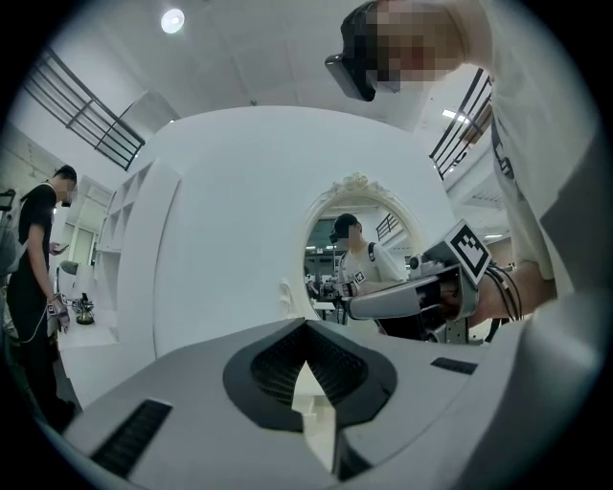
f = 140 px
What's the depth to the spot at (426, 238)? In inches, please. 19.2
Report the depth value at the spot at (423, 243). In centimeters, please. 48.0
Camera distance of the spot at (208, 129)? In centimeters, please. 101.9
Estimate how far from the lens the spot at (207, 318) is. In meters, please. 0.556
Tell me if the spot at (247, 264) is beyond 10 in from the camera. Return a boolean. true
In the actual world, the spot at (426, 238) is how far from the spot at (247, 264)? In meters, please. 0.756
